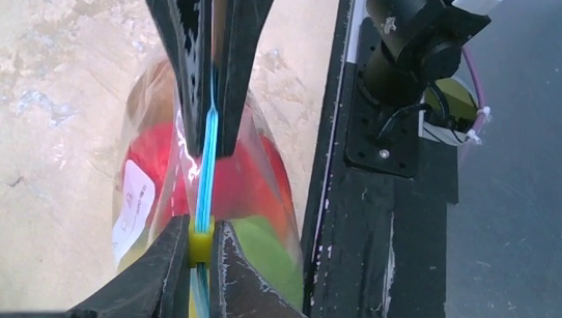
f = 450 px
Prompt: The point at x=545, y=194 — depth?
Response: 18.5 in.

Prompt: The point at x=557, y=110 — depth?
Response: 20.8 in.

Prompt: The point at x=559, y=54 — depth?
Response: 22.6 in.

Prompt: The point at x=328, y=144 — depth?
Response: 17.8 in.

Prompt: The point at x=558, y=97 — depth?
Response: 21.2 in.

Prompt: The point at x=482, y=140 — depth?
Response: 19.1 in.

Prompt: Please tell me the depth of the point at x=333, y=86 as seen from the camera.
Response: 19.3 in.

